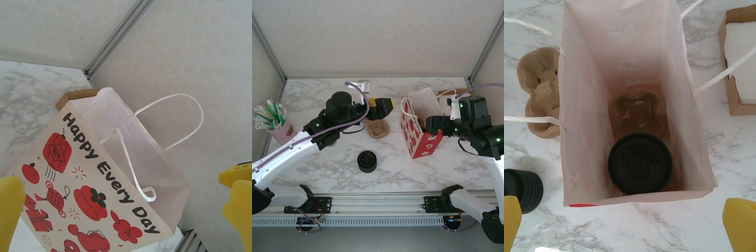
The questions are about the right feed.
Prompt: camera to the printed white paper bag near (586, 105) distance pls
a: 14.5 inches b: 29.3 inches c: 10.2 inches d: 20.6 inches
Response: c: 10.2 inches

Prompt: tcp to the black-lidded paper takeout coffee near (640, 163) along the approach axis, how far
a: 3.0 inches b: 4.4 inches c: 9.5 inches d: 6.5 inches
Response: d: 6.5 inches

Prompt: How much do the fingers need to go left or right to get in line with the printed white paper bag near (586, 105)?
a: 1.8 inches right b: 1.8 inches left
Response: b: 1.8 inches left

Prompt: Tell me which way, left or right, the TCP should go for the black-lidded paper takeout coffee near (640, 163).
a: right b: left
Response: a: right

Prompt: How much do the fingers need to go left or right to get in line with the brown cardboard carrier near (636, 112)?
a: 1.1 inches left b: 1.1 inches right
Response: b: 1.1 inches right

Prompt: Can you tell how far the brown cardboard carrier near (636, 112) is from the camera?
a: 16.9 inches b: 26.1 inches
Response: a: 16.9 inches

